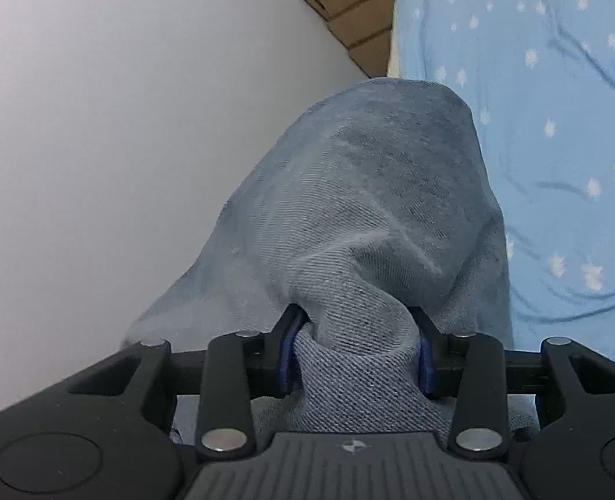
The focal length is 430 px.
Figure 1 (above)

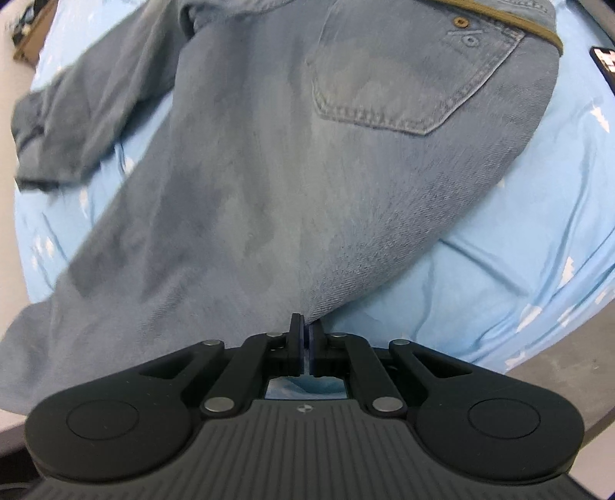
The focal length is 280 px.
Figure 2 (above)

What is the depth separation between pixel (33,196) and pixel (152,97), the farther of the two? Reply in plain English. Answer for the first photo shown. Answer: From the viewpoint, pixel (152,97) is farther than pixel (33,196) by approximately 21.6 centimeters.
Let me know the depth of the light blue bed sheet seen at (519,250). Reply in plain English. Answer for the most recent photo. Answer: The light blue bed sheet seen at (519,250) has a depth from the camera of 15.9 centimeters.
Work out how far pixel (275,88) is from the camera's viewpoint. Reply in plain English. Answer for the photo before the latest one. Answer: The photo places pixel (275,88) at a depth of 123.5 centimeters.
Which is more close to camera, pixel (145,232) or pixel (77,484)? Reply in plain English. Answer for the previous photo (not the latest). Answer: Comparing pixel (145,232) with pixel (77,484), the nearer to the camera is pixel (77,484).
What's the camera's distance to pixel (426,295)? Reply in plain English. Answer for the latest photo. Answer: The range from the camera to pixel (426,295) is 17.7 centimeters.
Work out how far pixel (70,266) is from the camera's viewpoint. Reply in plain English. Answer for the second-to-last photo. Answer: The depth of pixel (70,266) is 75.9 centimeters.
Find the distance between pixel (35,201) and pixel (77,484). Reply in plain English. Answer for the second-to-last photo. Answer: The 3D distance between pixel (35,201) and pixel (77,484) comes to 83.7 centimeters.
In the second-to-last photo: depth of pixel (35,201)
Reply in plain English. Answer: From the lens, pixel (35,201) is about 71.2 centimeters away.
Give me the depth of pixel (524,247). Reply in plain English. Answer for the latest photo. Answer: The photo places pixel (524,247) at a depth of 15.8 centimeters.
